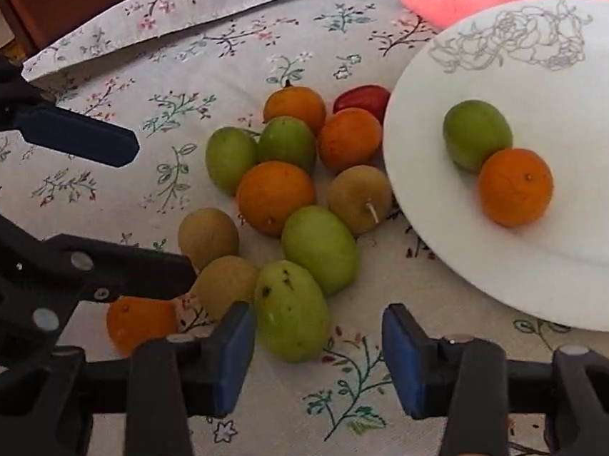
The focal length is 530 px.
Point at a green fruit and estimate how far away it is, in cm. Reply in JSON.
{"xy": [292, 310], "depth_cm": 18.1}
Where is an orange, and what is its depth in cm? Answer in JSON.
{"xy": [514, 182], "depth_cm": 19.4}
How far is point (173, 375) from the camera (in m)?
0.08
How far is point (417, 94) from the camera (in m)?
0.26
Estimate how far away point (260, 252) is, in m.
0.23
